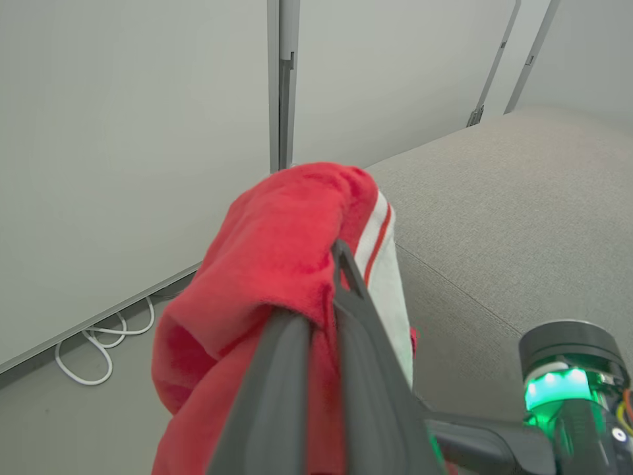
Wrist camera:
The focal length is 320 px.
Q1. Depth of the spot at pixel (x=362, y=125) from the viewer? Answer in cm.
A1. 90.5 centimetres

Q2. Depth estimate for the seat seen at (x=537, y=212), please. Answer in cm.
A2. 48.8 centimetres

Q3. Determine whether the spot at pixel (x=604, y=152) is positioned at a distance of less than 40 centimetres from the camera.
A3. nope

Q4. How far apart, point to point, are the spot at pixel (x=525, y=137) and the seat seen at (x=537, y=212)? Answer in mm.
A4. 334 millimetres

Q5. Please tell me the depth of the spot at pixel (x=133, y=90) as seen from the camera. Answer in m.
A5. 0.478 metres

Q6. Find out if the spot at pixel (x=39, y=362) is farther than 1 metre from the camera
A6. nope

